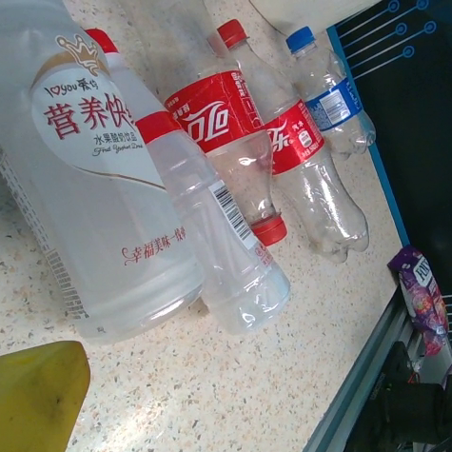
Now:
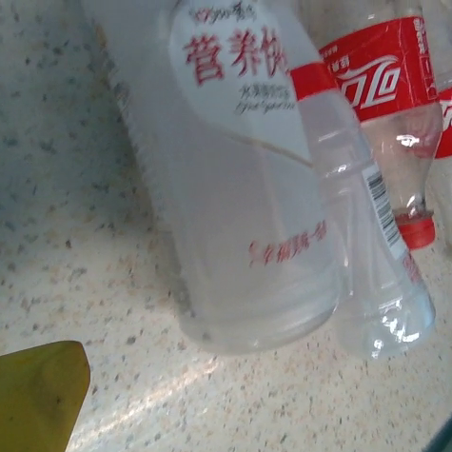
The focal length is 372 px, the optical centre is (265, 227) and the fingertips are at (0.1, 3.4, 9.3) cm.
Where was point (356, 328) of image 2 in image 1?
[230, 309]
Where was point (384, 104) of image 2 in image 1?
[221, 136]
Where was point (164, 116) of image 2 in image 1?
[36, 165]
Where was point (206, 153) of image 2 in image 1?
[75, 188]
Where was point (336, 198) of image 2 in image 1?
[192, 210]
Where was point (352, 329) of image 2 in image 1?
[228, 310]
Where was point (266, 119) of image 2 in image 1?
[119, 157]
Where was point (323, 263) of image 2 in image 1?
[184, 256]
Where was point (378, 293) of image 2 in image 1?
[240, 277]
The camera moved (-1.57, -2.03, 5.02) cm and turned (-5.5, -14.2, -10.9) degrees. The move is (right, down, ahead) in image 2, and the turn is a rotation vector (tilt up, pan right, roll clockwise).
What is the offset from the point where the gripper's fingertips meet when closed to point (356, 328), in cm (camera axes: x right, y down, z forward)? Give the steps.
In image 1: (230, 309)
Lens distortion: small
With the camera's turn undone = (230, 309) rotated by (5.5, 14.2, 10.9) degrees = (311, 273)
Shift in y = 273 − 328 = -55 px
Pixels from centre = 273 − 227 = 46 px
Depth = (focal length × move down − pixels from centre × move ahead) / shift = (372 × (-2.03) − 46 × 5.02) / (-55) = (-755.16 − 230.92) / (-55) = -986.08 / (-55) = 17.9 cm
Right of the camera = (x − centre x) × depth / focal length = (356 − 265) × 17.9 / 372 = 4.4 cm
Down from the camera = (y − centre y) × depth / focal length = (328 − 227) × 17.9 / 372 = 4.9 cm
Offset = (right, down, depth) − fingertips = (4.4, 4.9, 17.9) − (0.1, 3.4, 9.3) = (4.3, 1.5, 8.6) cm
Between the fingers? no
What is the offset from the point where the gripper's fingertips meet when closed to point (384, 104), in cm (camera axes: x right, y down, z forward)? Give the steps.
In image 1: (221, 136)
Lens distortion: small
With the camera's turn undone = (221, 136) rotated by (5.5, 14.2, 10.9) degrees = (336, 98)
Shift in x = 336 − 384 = -48 px
Pixels from centre = 336 − 265 = 71 px
Depth = (focal length × move right − pixels from centre × move ahead) / shift = (372 × (-1.57) − 71 × 5.02) / (-48) = (-584.04 − 356.42) / (-48) = -940.46 / (-48) = 19.6 cm
Right of the camera = (x − centre x) × depth / focal length = (384 − 265) × 19.6 / 372 = 6.3 cm
Down from the camera = (y − centre y) × depth / focal length = (104 − 227) × 19.6 / 372 = -6.5 cm
Offset = (right, down, depth) − fingertips = (6.3, -6.5, 19.6) − (0.1, 3.4, 9.3) = (6.2, -9.9, 10.3) cm
Between the fingers? no
